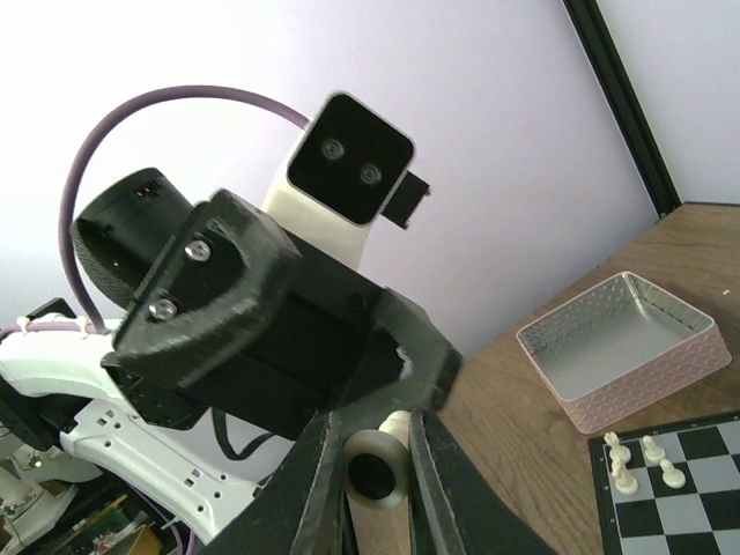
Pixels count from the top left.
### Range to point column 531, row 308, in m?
~0.815 meters.

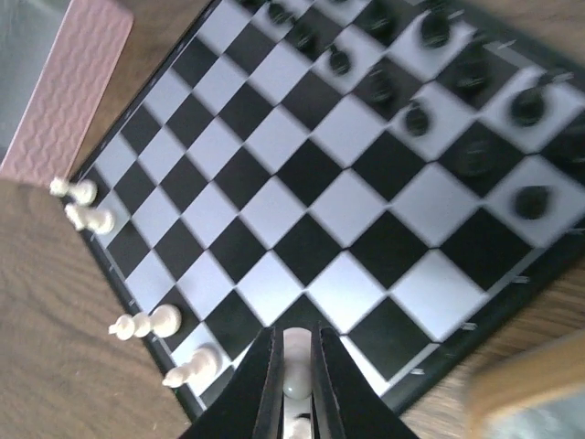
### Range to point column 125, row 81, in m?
~0.304 meters.

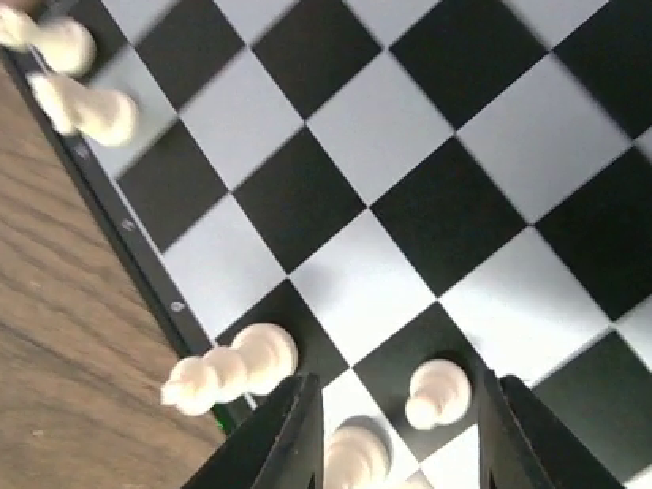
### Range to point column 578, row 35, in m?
~0.148 meters.

